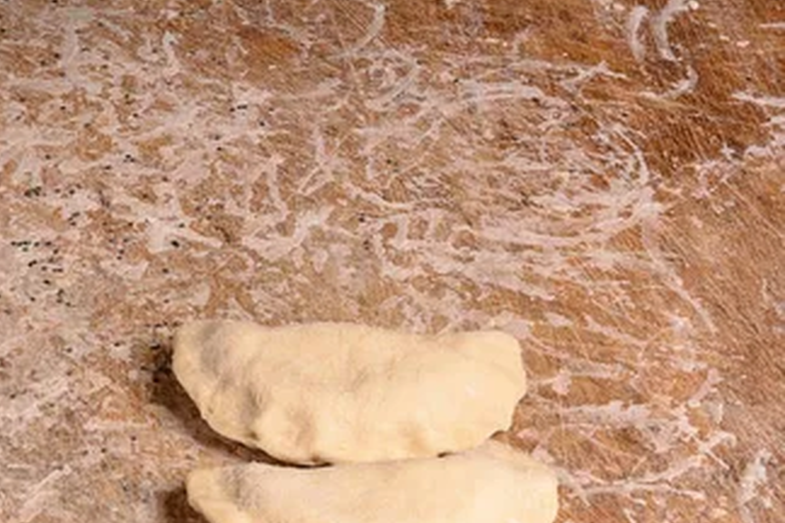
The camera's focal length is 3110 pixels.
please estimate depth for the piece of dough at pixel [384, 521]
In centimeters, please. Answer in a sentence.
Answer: The z-distance from the camera to the piece of dough at pixel [384, 521] is 78.6 cm.
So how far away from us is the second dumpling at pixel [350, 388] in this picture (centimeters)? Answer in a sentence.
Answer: The second dumpling at pixel [350, 388] sits 81.7 cm from the camera.
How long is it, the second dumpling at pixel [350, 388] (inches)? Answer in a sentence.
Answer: In the real world, the longest dimension of the second dumpling at pixel [350, 388] is about 3.5 in.
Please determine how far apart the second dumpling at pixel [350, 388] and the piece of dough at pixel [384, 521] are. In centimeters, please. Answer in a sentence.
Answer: The actual distance between the second dumpling at pixel [350, 388] and the piece of dough at pixel [384, 521] is close to 4.3 cm.
